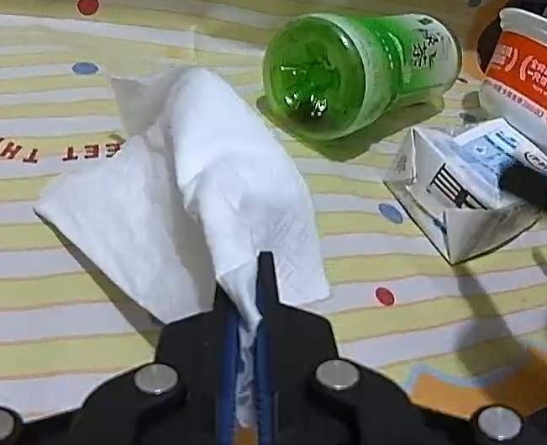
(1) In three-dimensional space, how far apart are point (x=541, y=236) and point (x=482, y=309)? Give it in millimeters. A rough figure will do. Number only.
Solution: 102
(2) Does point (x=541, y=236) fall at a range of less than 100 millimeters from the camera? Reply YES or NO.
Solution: NO
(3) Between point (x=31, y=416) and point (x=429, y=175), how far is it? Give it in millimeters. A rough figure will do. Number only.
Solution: 210
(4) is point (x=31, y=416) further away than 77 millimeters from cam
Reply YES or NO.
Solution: YES
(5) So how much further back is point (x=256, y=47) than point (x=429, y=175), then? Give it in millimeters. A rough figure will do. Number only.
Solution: 123
